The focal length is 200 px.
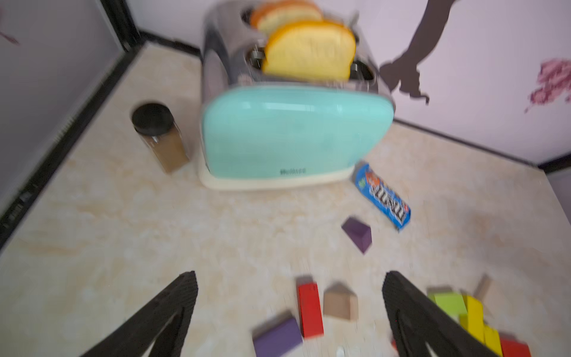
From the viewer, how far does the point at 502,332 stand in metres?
0.36

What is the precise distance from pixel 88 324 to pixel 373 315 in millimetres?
375

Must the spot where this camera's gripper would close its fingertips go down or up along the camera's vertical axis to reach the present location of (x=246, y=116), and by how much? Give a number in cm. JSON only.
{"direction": "up", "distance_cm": 10.0}

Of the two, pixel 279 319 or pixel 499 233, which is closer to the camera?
pixel 279 319

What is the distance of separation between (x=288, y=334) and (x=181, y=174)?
0.875 feet

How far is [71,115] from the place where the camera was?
32.7cm

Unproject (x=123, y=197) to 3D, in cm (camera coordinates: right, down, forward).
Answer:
(-23.8, 3.6, 28.9)

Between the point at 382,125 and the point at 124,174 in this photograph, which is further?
the point at 124,174

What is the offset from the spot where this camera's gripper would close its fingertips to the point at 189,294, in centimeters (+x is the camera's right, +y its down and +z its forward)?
(-4.7, 0.5, 0.1)

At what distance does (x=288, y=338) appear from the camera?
25.9 centimetres

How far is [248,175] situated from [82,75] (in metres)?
0.35

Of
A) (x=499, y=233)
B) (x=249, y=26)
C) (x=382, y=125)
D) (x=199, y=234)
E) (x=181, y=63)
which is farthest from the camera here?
(x=499, y=233)

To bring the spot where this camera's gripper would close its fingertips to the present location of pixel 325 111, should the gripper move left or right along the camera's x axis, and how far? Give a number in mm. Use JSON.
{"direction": "right", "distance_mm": 40}

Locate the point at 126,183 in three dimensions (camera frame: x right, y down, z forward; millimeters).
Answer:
(-241, 17, 298)

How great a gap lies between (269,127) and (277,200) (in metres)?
0.16

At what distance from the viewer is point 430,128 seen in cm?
56.1

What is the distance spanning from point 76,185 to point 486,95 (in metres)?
0.81

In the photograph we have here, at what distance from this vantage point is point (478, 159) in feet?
1.78

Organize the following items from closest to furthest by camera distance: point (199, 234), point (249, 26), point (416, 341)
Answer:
point (416, 341)
point (249, 26)
point (199, 234)

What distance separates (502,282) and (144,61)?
82.3 cm

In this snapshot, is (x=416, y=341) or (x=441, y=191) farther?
(x=441, y=191)

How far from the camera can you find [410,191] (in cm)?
43.5

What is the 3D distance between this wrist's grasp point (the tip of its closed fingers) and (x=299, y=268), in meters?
0.24

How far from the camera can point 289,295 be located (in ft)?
0.96

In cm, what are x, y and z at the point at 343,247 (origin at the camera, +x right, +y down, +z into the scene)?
(9.7, 12.3, 34.6)

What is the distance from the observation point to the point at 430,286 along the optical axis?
1.168 feet

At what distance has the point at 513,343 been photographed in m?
0.34
